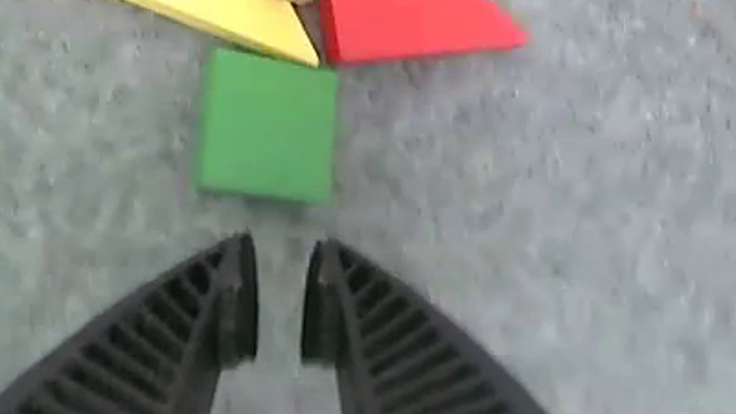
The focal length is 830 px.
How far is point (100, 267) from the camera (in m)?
0.198
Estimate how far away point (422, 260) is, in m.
0.240
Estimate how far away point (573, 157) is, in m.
0.270
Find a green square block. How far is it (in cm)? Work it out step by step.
Location: (265, 126)
Edge pixels: (260, 197), (274, 61)
Span in pixels = √((274 − 260)² + (197 − 61)²) = 137 px
Actual span ≈ 3.5 cm
Depth = focal length × actual span ÷ span in pixels = 830 × 3.5 ÷ 137 = 21.2 cm
